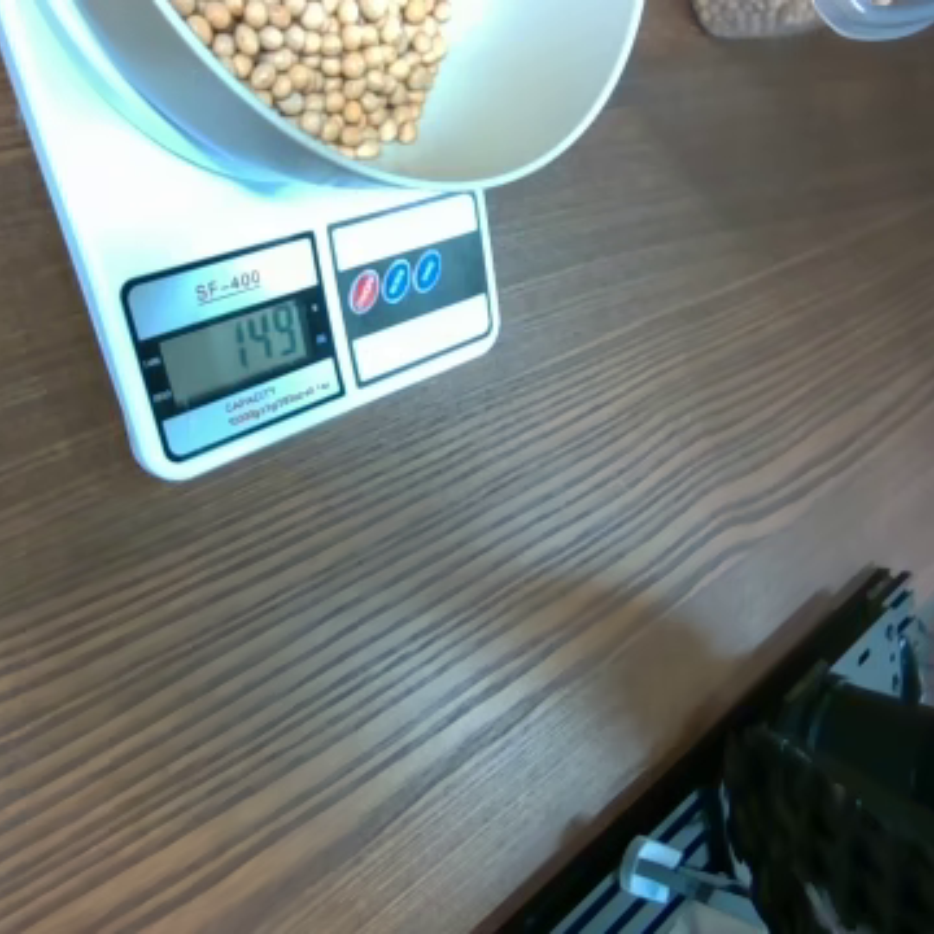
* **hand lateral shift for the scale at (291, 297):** 0.8 inches to the left
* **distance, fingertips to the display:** 7.2 inches
